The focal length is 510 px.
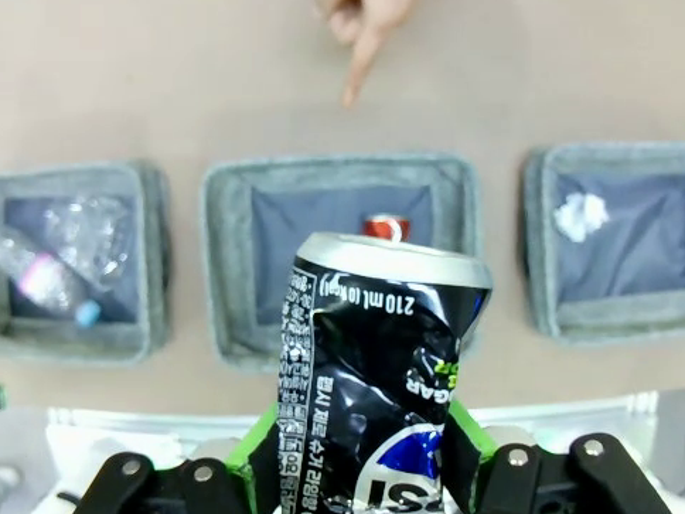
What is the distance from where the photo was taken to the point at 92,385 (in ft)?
2.050

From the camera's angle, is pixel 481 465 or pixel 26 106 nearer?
pixel 481 465

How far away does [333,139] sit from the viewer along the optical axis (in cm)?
58.6

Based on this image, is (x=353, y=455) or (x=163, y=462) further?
(x=163, y=462)

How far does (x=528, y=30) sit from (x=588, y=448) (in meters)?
0.593

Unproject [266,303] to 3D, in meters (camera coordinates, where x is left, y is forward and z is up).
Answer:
(0.089, 0.603, -0.055)

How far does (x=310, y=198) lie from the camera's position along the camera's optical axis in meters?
0.589

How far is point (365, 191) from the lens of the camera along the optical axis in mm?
587

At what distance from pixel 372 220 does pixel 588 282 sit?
0.936 feet

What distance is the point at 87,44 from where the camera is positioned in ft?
1.886

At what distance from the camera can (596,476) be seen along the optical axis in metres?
0.091

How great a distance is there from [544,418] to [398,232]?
456 millimetres

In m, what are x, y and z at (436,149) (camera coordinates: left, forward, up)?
(-0.109, 0.585, 0.125)

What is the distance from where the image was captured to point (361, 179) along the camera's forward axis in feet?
1.913

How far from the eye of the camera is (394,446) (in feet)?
0.356

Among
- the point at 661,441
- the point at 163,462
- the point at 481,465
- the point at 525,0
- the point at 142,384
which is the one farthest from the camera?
the point at 661,441

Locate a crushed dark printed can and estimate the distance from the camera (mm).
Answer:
(377,424), 108 mm

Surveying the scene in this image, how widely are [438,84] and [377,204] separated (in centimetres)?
16.0
